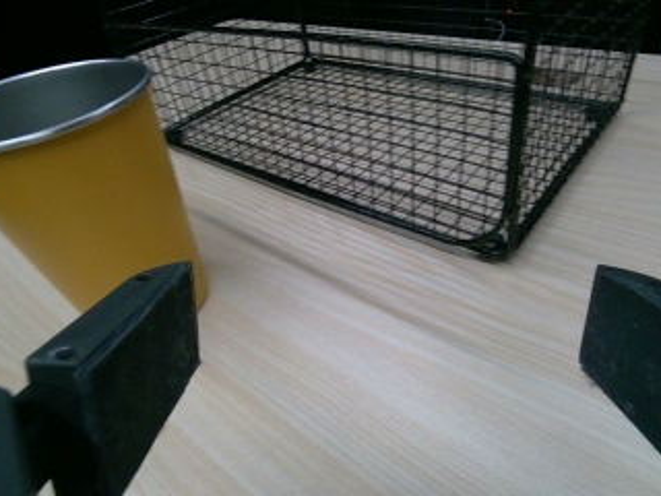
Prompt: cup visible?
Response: Yes.

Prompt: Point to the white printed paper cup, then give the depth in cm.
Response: No white printed paper cup in view, so I can't say.

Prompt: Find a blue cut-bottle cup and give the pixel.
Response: I can't tell, because I don't see any blue cut-bottle cup.

